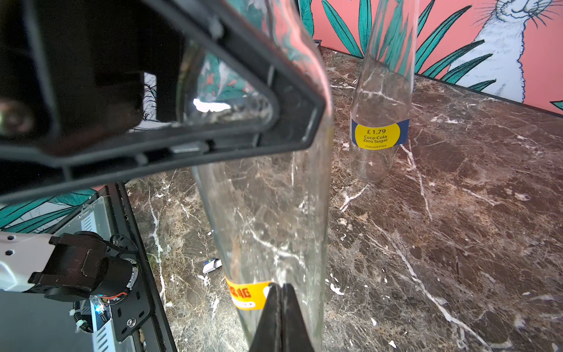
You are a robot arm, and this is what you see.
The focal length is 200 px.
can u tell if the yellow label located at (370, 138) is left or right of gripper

Right, judging by the image.

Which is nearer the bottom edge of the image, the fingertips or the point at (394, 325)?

The point at (394, 325) is closer to the bottom edge than the fingertips.

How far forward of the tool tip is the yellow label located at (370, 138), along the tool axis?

Around 8.2 inches forward.

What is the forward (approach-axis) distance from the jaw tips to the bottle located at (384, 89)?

Approximately 7.3 inches.

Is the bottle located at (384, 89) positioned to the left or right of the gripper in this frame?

It's right for the bottle located at (384, 89).

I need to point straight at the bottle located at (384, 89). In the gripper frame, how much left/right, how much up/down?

Move 4.7 inches right and 2.9 inches up.

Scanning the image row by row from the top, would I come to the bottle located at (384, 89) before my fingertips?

Yes.

